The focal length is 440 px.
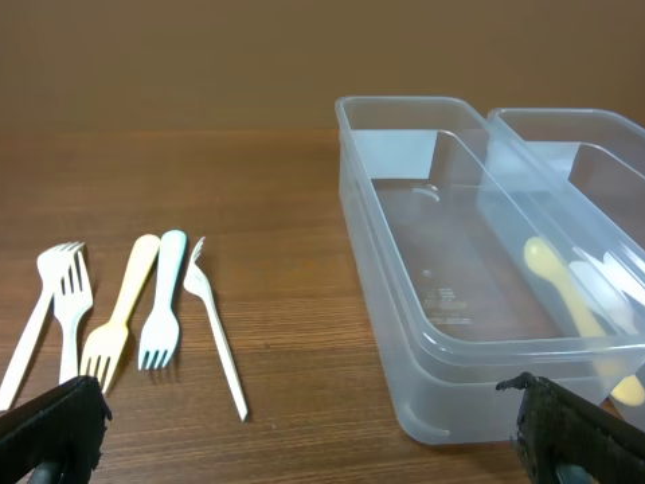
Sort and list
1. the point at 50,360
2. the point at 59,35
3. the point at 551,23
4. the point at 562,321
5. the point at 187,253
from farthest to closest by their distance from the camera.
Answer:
the point at 551,23, the point at 59,35, the point at 187,253, the point at 562,321, the point at 50,360

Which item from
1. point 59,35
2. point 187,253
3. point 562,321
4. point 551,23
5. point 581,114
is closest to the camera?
point 562,321

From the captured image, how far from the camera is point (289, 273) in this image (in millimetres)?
366

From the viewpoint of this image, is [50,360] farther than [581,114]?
No

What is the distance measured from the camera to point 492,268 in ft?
1.248

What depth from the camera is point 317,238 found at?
1.330 feet

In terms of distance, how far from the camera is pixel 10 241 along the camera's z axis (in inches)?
15.09

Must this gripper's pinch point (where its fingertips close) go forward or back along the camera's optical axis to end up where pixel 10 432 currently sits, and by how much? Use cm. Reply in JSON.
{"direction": "back", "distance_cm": 2.8}

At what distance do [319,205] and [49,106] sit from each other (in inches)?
15.28

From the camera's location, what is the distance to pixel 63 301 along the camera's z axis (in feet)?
1.054

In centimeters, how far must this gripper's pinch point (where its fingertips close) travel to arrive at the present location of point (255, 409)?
18.7

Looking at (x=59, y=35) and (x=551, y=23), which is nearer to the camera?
(x=59, y=35)

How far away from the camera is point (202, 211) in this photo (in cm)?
43.4

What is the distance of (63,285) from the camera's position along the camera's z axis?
1.087 ft

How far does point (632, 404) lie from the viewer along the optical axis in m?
0.262

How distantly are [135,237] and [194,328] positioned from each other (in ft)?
0.432

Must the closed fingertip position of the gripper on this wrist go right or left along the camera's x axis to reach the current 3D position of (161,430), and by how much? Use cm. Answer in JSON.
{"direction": "left", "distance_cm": 9.1}

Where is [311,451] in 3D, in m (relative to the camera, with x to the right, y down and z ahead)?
(-0.007, 0.119, 0.247)

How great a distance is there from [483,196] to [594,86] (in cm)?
35.5

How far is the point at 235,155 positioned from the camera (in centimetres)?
53.6

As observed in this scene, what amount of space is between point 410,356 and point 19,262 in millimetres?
337

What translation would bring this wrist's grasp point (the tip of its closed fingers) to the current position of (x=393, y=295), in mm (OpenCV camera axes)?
(39, -7, 129)

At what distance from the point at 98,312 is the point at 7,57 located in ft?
1.298

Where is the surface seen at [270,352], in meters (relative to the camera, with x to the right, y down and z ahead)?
(-0.036, 0.076, 0.299)

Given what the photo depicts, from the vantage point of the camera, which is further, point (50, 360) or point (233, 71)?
point (233, 71)

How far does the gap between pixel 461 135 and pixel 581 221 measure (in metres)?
0.179

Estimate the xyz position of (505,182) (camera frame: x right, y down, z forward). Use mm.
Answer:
(154, -50, 369)
